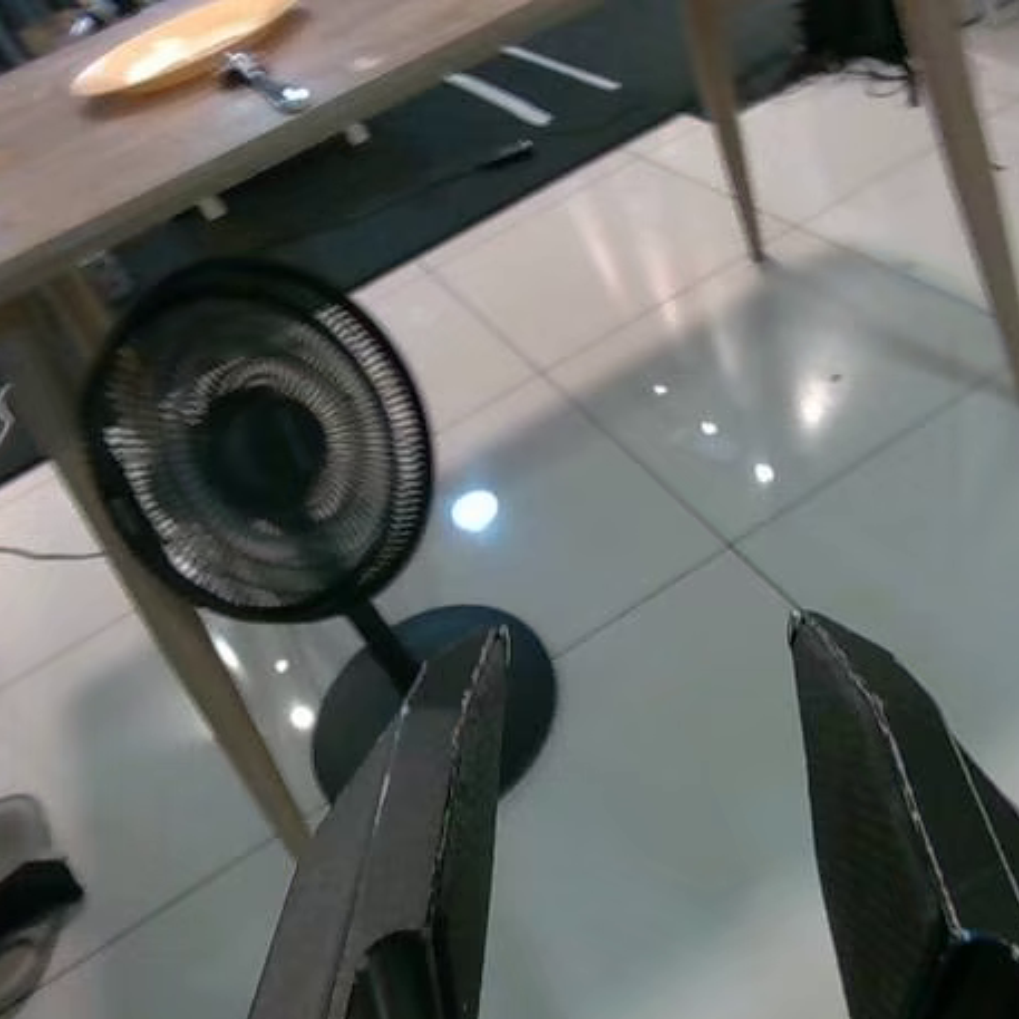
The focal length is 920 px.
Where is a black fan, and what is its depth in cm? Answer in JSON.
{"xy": [257, 444], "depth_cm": 79.0}
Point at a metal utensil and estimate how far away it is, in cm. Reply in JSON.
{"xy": [268, 83], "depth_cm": 64.9}
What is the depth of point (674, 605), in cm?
111.3
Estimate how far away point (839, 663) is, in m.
0.096
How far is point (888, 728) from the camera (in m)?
0.082
